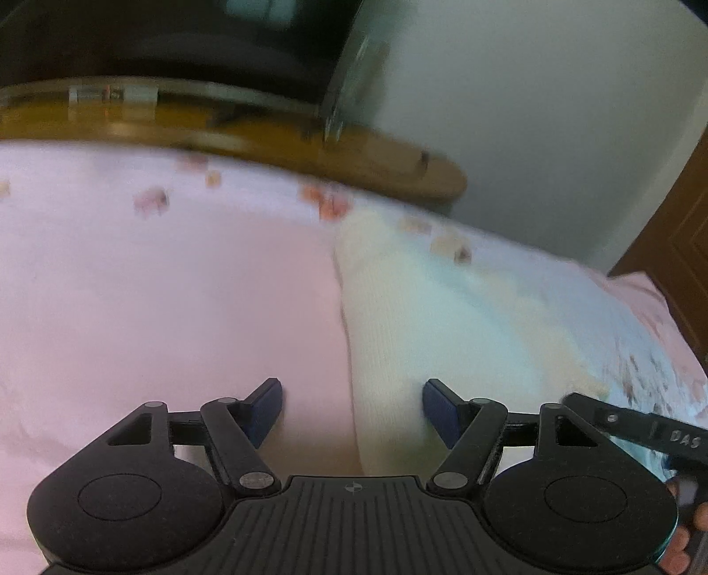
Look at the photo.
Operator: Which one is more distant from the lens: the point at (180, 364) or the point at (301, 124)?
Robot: point at (301, 124)
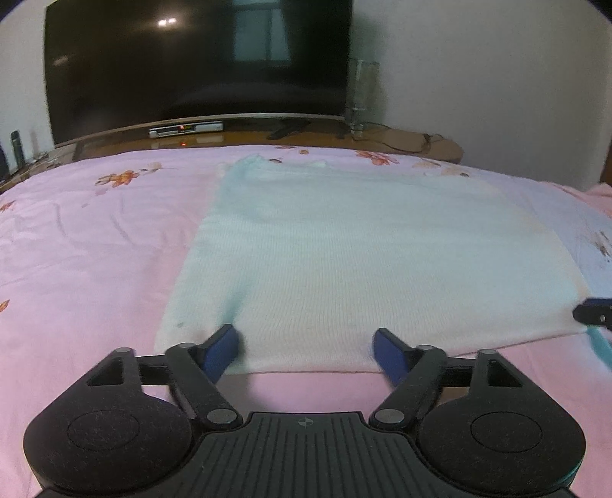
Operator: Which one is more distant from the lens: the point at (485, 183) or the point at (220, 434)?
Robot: point at (485, 183)
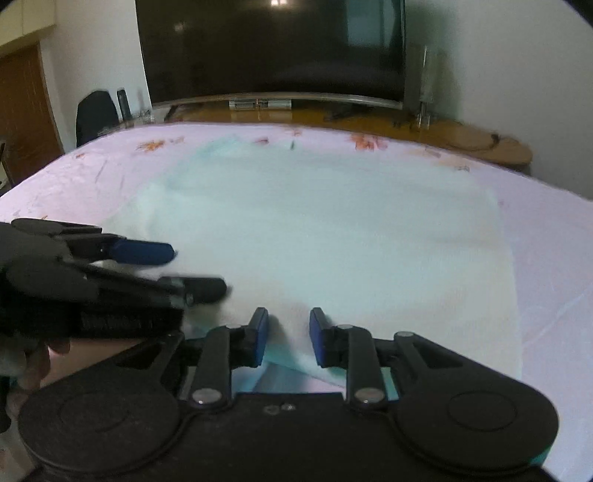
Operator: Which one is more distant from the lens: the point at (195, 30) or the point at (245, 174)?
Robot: point at (195, 30)
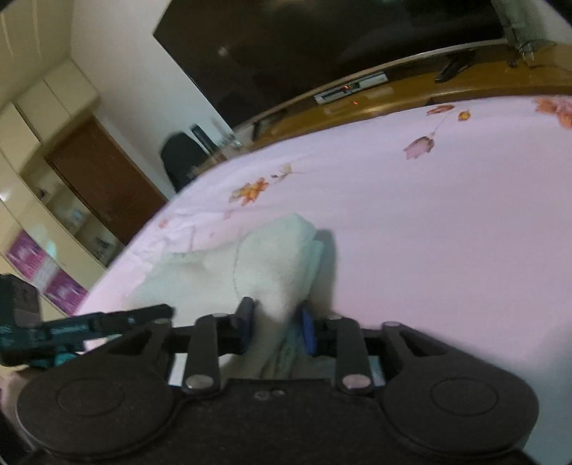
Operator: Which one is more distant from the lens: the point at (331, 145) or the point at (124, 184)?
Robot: point at (124, 184)
